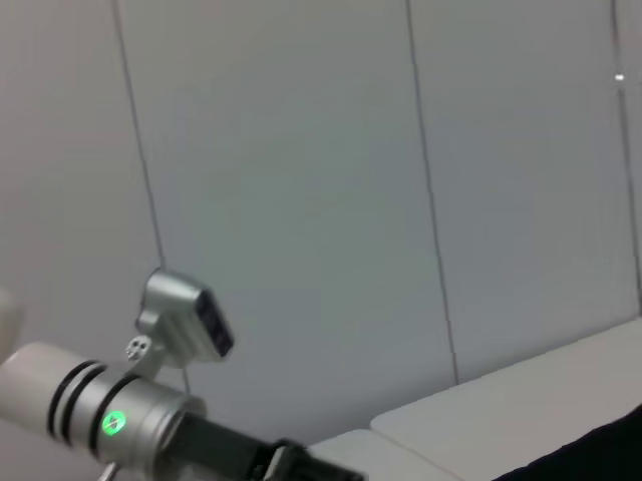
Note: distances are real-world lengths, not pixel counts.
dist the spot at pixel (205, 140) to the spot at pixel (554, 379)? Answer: 58.3 cm
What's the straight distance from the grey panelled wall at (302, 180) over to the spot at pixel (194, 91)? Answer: 18.0 cm
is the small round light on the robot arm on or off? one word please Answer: on
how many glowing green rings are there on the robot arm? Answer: just one
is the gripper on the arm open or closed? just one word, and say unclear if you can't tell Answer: unclear
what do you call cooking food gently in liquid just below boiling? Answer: simmering
